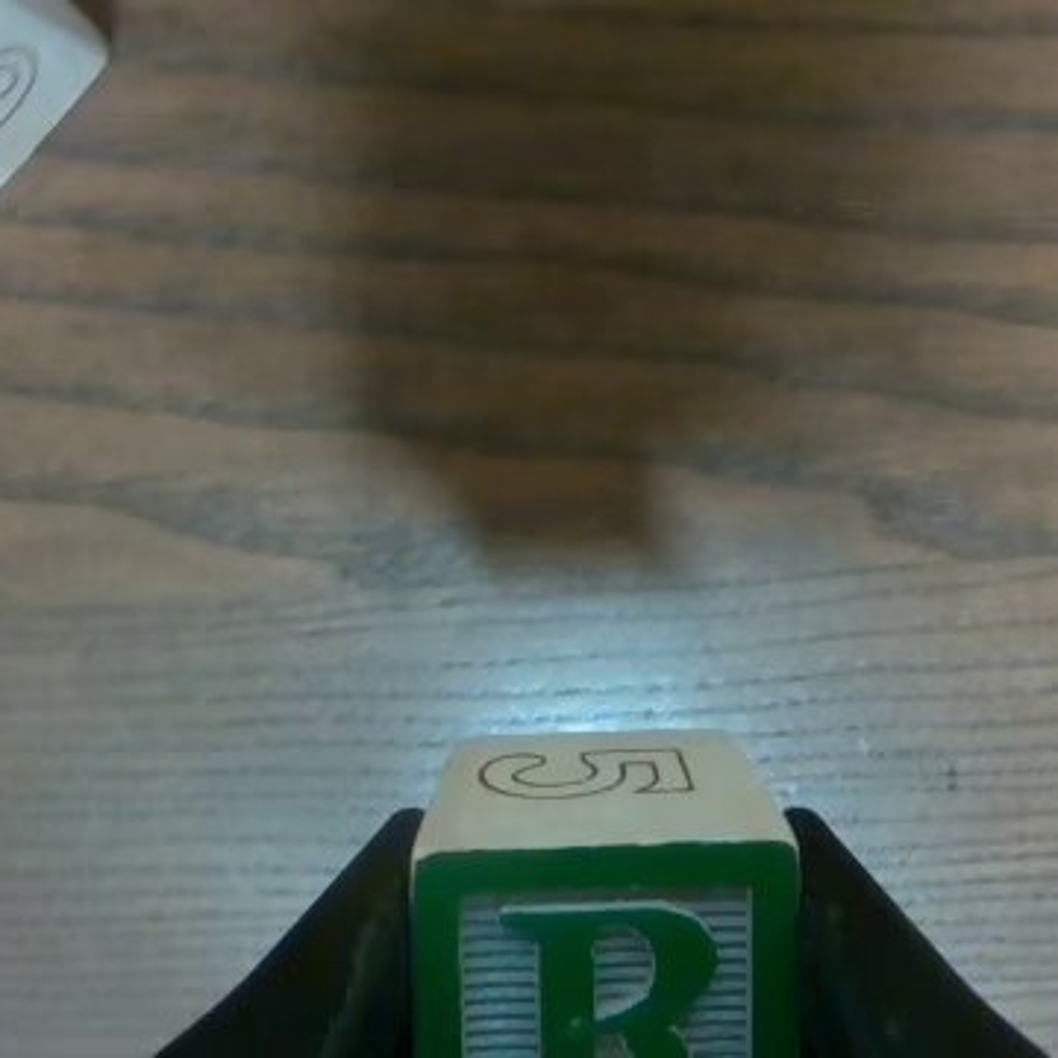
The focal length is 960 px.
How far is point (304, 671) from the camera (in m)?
0.14
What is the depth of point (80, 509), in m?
0.14
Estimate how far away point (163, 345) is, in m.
0.13
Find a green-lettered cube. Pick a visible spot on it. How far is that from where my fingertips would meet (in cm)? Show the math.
Where the fingertips would meet: at (579, 867), depth ≈ 9.5 cm
Green-lettered cube: at (603, 853), depth ≈ 7.2 cm
Ahead = object depth − fingertip depth = 7.2 − 9.5 = -2.3 cm
Right of the fingertips ≈ 0.2 cm
Down from the fingertips ≈ -0.9 cm
Distance = √(ahead² + right² + down²) = √((-2.3)² + 0.2² + (-0.9)²) = 2.5 cm
